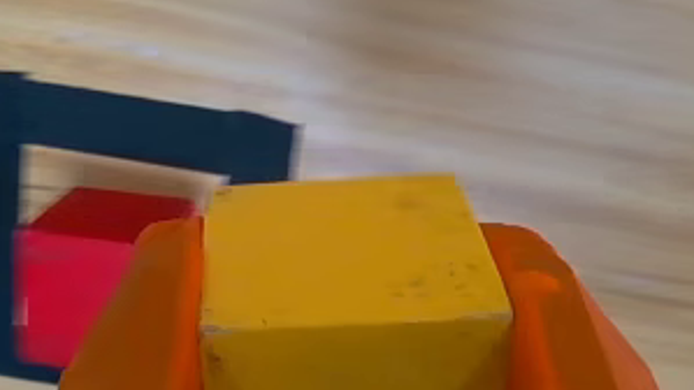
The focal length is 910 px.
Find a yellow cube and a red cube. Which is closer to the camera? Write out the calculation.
Yellow cube: at (356, 300), depth ≈ 11.5 cm
Red cube: at (77, 249), depth ≈ 24.3 cm
Compare the depths: 11.5 < 24.3
Answer: yellow cube
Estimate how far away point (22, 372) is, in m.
0.304
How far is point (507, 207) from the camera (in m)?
0.267
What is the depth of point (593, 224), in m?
0.265
